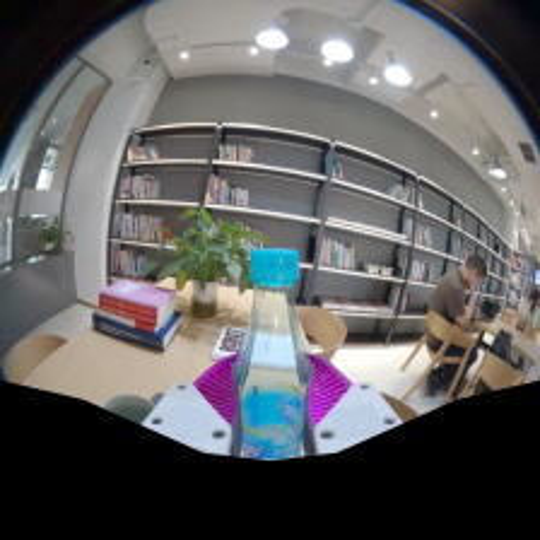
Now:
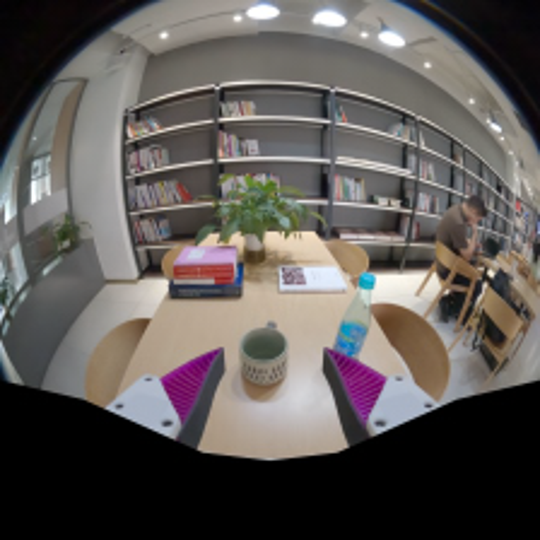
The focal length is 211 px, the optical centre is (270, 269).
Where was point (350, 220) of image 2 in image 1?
[336, 289]
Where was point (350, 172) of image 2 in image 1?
[341, 236]
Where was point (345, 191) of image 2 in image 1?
[333, 256]
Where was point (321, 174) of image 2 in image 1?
[310, 236]
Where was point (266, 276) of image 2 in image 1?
[205, 334]
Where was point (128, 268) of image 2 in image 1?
hidden
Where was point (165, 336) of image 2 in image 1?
[68, 363]
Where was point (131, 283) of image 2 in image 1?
hidden
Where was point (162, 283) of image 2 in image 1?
hidden
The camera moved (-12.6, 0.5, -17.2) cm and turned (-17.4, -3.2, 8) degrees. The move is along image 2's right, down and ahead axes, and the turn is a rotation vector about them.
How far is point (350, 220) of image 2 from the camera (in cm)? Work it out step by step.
Match in image 1: (336, 289)
Lens distortion: too large to triangulate
Depth by eye: about 236.3 cm
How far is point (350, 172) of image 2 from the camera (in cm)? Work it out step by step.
Match in image 1: (341, 236)
Lens distortion: too large to triangulate
Depth by eye: about 205.5 cm
